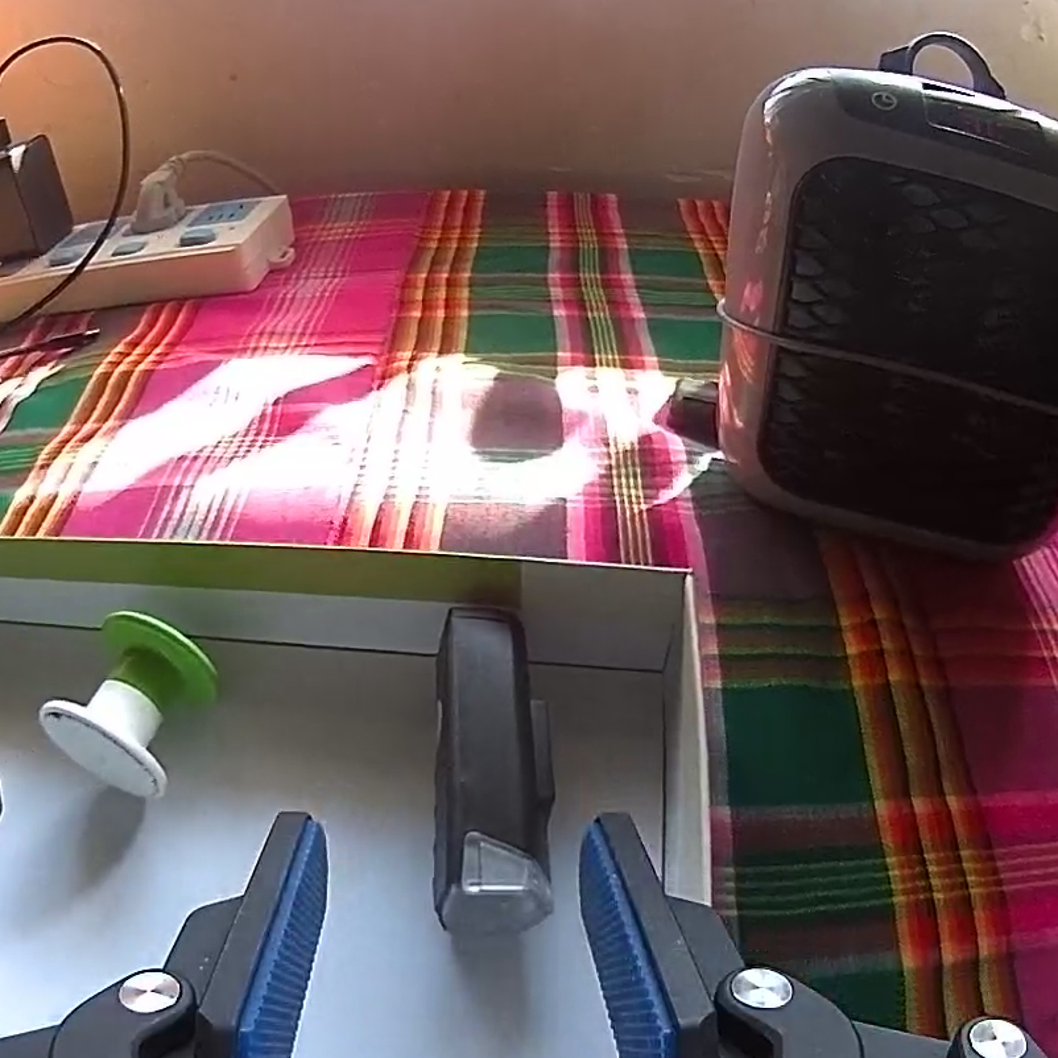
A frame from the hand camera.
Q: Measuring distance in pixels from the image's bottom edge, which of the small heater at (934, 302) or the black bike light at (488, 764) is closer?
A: the black bike light
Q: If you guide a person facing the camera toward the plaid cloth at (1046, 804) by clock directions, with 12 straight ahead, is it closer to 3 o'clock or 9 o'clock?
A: 9 o'clock
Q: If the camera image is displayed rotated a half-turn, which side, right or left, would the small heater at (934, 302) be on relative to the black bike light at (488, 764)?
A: left
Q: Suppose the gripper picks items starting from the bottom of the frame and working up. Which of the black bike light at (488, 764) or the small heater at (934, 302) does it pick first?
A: the black bike light
